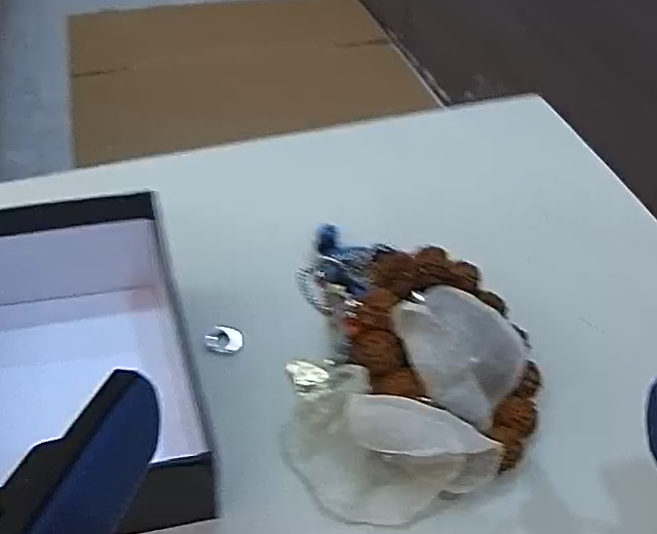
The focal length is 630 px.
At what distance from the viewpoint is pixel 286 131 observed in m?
1.064

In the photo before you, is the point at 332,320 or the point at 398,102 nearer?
the point at 332,320

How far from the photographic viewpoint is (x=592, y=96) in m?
0.815

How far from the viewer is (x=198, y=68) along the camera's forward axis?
1155 mm

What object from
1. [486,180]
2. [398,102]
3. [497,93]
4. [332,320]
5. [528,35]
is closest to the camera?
[332,320]

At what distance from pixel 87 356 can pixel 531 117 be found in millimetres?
318

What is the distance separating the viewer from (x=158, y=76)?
3.678 feet

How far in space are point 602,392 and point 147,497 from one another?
20.6cm

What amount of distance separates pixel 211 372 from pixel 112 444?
17.2 centimetres

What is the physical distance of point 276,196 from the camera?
334mm

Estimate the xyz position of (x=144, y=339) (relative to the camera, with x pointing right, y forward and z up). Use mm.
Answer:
(-80, 267, -32)

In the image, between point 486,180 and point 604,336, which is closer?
point 604,336

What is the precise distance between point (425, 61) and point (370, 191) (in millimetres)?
948

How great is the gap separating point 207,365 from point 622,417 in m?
0.189

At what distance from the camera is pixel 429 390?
0.774ft

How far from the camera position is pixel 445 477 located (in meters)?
0.224

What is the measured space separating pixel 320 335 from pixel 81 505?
0.667 ft

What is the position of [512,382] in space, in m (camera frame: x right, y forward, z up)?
(0.076, 0.254, -0.049)

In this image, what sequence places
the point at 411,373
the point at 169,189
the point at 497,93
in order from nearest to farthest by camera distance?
the point at 411,373, the point at 169,189, the point at 497,93

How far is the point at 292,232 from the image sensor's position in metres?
0.319

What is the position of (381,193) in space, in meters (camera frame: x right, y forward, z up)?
(0.029, 0.345, 0.040)

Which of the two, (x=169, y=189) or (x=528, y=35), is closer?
(x=169, y=189)

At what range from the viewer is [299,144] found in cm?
36.1
